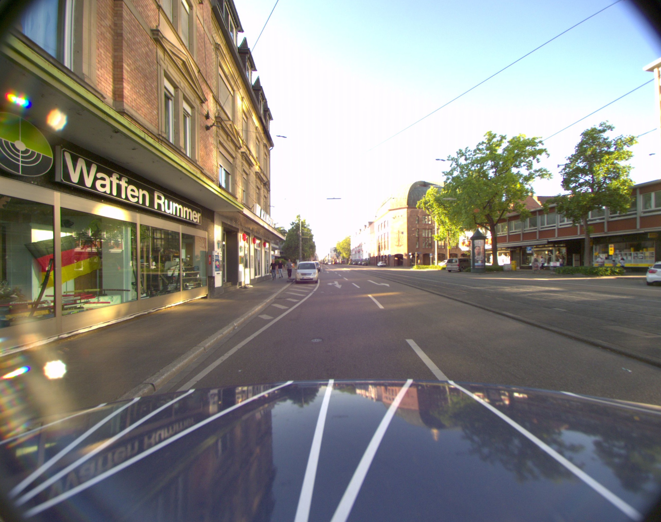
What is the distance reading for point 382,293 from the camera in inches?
447

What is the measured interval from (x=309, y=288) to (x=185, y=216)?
27.0 ft

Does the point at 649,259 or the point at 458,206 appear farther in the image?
the point at 458,206

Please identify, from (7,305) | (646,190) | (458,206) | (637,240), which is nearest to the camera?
(7,305)

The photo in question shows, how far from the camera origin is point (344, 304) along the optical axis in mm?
8844

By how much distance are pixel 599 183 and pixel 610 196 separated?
5.61 feet

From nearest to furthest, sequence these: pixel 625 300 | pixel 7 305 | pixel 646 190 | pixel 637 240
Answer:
pixel 7 305, pixel 625 300, pixel 646 190, pixel 637 240

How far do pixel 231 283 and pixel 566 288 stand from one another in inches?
734

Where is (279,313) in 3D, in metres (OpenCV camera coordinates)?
(-1.73, 1.64, 7.62)

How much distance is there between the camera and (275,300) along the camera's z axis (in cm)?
1047

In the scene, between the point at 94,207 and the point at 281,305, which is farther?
the point at 281,305

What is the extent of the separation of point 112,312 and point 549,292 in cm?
1562

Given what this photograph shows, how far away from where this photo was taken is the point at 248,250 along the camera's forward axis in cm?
1500

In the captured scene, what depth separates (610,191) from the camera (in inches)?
771

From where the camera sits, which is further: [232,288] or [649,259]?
[649,259]

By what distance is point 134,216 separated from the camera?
18.6 feet

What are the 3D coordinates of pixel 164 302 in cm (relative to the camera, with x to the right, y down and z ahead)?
(-485, 112, 672)

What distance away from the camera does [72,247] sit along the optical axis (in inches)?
201

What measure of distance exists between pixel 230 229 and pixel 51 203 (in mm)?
8026

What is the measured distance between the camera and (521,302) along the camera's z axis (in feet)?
26.6

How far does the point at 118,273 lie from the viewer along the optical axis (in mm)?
5553

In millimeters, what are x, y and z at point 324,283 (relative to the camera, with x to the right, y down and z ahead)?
(-542, 1517, 17402)

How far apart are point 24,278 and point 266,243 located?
51.0 feet
